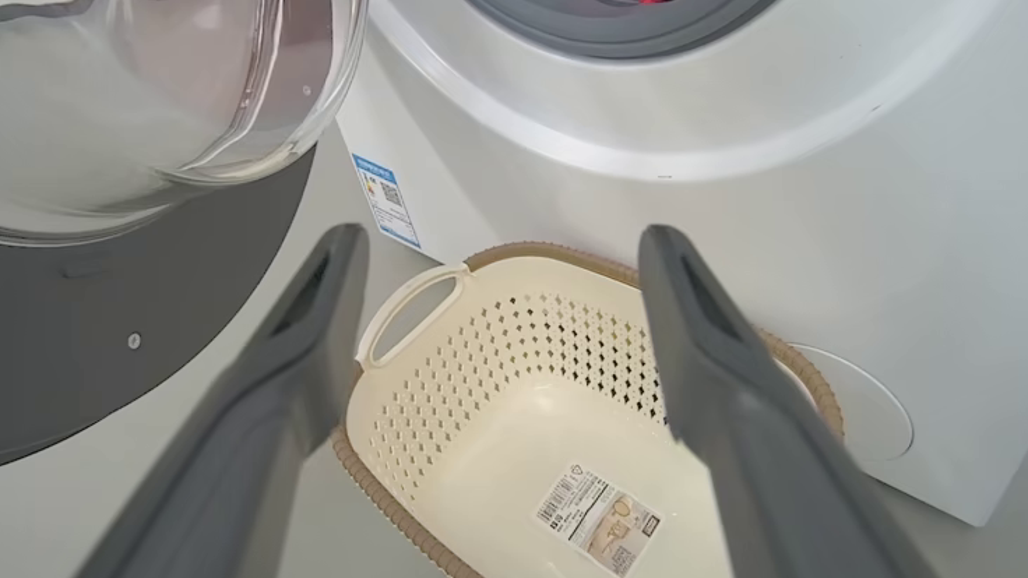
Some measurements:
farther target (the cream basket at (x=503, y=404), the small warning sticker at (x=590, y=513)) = cream basket
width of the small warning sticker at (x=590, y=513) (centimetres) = 5
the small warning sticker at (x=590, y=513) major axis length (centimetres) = 8
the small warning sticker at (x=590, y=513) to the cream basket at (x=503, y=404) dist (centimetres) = 12
